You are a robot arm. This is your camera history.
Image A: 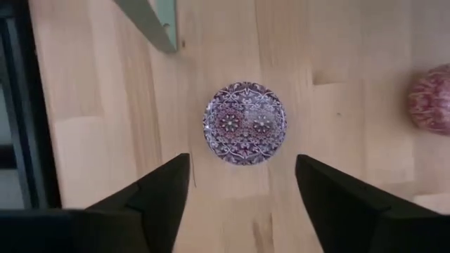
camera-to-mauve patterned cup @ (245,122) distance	16.2 centimeters
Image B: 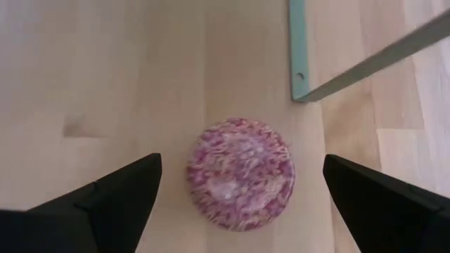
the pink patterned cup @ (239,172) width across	5.9 centimeters
